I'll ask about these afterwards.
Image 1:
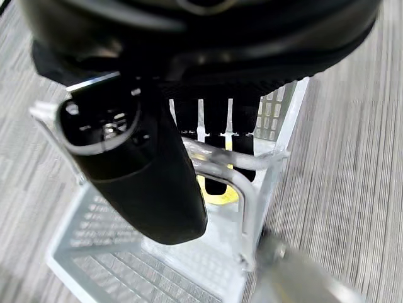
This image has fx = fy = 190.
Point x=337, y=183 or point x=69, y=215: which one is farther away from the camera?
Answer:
point x=337, y=183
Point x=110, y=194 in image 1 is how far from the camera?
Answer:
approximately 6.5 centimetres
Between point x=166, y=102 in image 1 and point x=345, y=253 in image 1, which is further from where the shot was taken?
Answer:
point x=345, y=253 in image 1
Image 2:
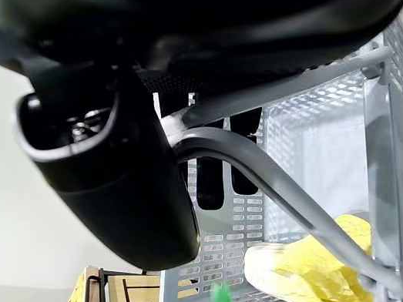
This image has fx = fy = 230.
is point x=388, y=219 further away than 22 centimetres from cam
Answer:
no
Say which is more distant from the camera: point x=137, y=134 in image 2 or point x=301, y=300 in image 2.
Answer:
point x=301, y=300 in image 2
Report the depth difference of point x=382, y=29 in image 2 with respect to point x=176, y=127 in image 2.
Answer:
approximately -3.5 centimetres
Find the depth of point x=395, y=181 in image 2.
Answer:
approximately 14.0 centimetres
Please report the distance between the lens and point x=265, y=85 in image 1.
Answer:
approximately 6.8 centimetres
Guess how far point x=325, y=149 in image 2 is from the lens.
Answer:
approximately 35.4 centimetres
